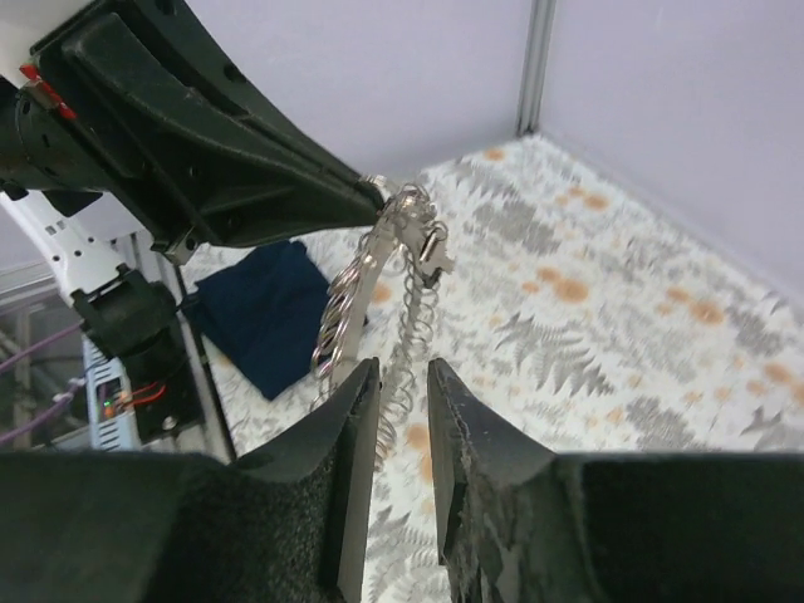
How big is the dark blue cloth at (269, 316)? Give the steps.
Physical span ≈ 15.6 cm
Endpoints: (221, 351), (323, 278)
Apparent span = sqrt((323 - 221)^2 + (351 - 278)^2) = 125 px
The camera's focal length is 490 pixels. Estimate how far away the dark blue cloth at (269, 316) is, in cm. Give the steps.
Depth = focal length * physical span / apparent span = 490 * 15.6 / 125 = 61.2 cm
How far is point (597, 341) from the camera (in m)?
0.609
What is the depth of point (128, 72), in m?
0.169
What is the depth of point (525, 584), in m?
0.040
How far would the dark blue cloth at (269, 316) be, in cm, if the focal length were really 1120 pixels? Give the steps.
Depth = focal length * physical span / apparent span = 1120 * 15.6 / 125 = 139.8 cm
